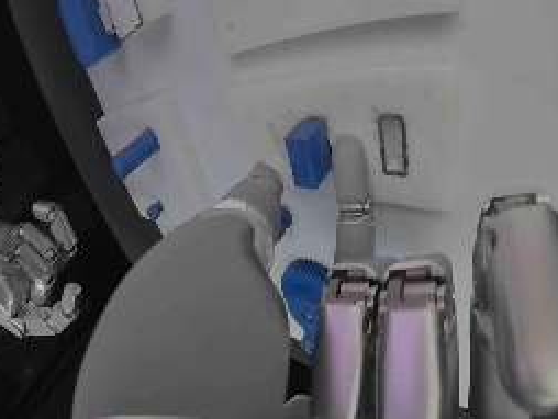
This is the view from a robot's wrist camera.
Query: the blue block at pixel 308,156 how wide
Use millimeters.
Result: 19 mm
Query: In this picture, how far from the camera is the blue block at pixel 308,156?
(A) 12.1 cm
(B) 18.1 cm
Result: (A)
